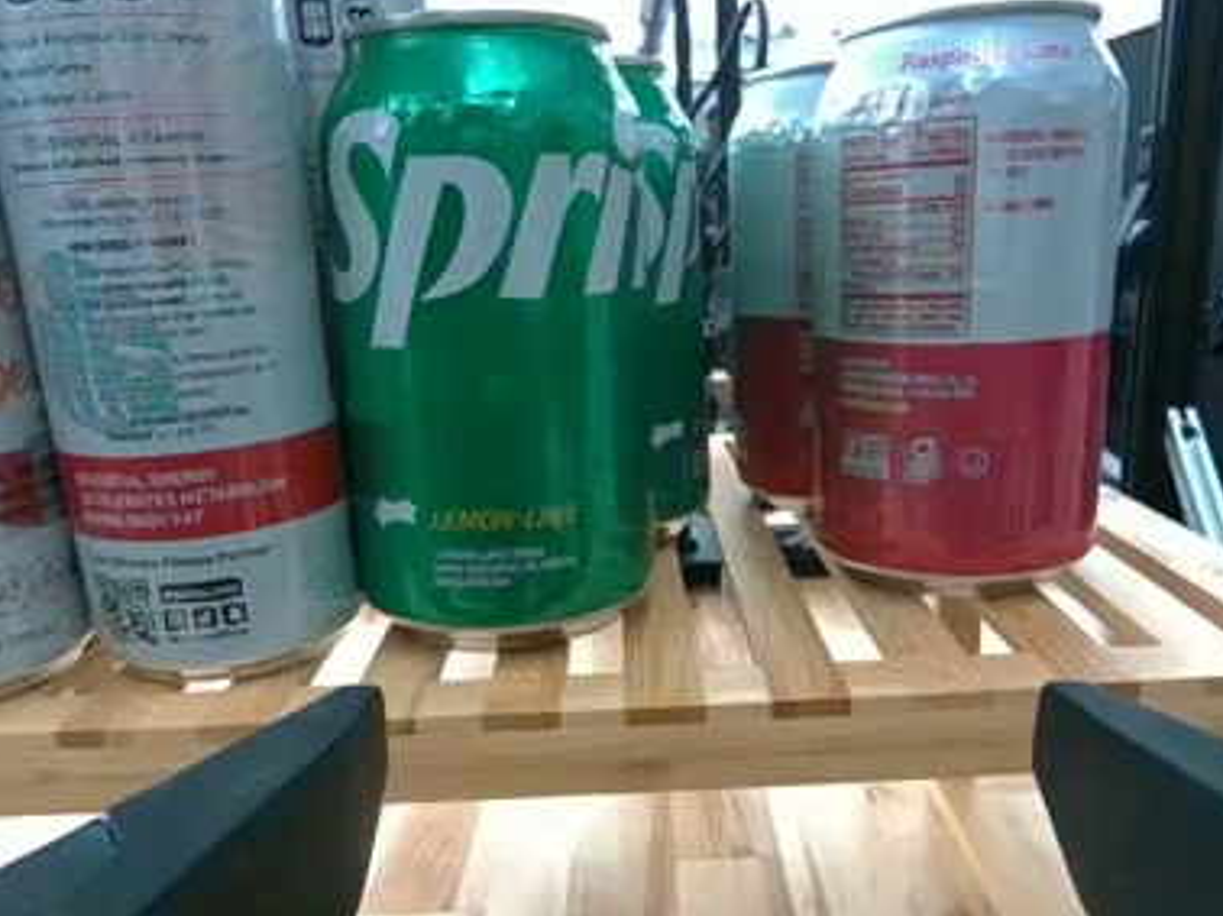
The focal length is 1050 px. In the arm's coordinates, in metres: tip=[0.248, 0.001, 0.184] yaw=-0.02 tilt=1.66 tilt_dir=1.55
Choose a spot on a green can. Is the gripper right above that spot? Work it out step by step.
Green can: at (506, 322)
Where the gripper would land: below the picture
Gap right in the picture ~ -0.031 m
Gap up in the picture ~ 0.100 m
Picture right, in the arm's axes = (cos(yaw), sin(yaw)) = (cos(-0.02), sin(-0.02)) = (1.000, -0.020)
Picture up, in the arm's axes = (-sin(yaw), cos(yaw)) = (0.020, 1.000)
Move = gap right * picture right + gap up * picture up = -0.031 * (1.000, -0.020) + 0.100 * (0.020, 1.000) = (-0.029, 0.101) m
Goal = tip + move = (0.248, 0.001) + (-0.029, 0.101) = (0.219, 0.102) m
Distance to move = sqrt((-0.029)**2 + 0.101**2) = 0.105 m
Lined up (within 0.02 m)? 0.105 >= 0.02, so no
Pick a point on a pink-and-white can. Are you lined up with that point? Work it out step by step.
Pink-and-white can: at (959, 286)
Where the gripper would land: below the picture
Gap right in the picture ~ 0.061 m
Gap up in the picture ~ 0.122 m
Picture right, in the arm's axes = (cos(yaw), sin(yaw)) = (cos(-0.02), sin(-0.02)) = (1.000, -0.020)
Picture up, in the arm's axes = (-sin(yaw), cos(yaw)) = (0.020, 1.000)
Move = gap right * picture right + gap up * picture up = 0.061 * (1.000, -0.020) + 0.122 * (0.020, 1.000) = (0.063, 0.121) m
Goal = tip + move = (0.248, 0.001) + (0.063, 0.121) = (0.311, 0.122) m
Distance to move = sqrt(0.063**2 + 0.121**2) = 0.136 m
Lined up (within 0.02 m)? 0.136 >= 0.02, so no
